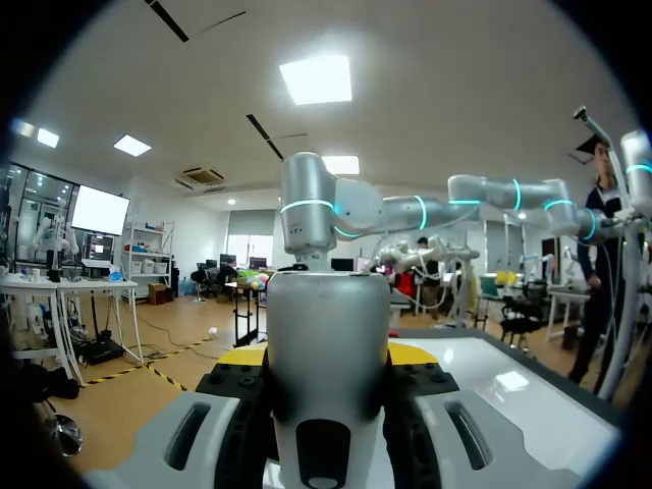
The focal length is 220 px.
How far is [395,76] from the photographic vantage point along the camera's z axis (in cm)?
138.8

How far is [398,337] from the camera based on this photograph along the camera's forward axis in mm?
687

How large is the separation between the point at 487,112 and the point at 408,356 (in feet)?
8.743

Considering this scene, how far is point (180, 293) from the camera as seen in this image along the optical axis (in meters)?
4.206

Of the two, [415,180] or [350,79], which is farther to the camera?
[415,180]

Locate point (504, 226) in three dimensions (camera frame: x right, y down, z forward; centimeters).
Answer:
(452.9, -66.6, 425.6)

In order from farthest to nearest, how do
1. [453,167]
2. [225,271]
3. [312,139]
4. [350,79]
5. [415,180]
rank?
[225,271]
[415,180]
[453,167]
[312,139]
[350,79]

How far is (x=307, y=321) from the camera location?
7.1cm

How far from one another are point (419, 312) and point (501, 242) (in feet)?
9.513

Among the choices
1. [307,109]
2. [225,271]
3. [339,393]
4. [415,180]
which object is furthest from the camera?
[225,271]

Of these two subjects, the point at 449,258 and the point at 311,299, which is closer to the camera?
the point at 311,299

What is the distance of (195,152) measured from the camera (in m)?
2.565

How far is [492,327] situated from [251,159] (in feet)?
15.799

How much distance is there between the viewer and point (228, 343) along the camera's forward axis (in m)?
2.194

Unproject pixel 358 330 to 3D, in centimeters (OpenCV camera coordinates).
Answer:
(1.0, 2.8, 7.2)

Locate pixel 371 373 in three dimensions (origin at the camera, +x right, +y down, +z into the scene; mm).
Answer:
(16, 47, 73)

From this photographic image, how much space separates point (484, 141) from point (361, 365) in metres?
3.145

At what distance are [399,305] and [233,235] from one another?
16.185 ft

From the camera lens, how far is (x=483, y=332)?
670mm

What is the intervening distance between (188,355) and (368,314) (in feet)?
7.808

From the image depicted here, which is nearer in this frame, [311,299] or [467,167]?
[311,299]

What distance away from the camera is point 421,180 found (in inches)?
142.43

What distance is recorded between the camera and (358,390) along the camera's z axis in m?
0.070
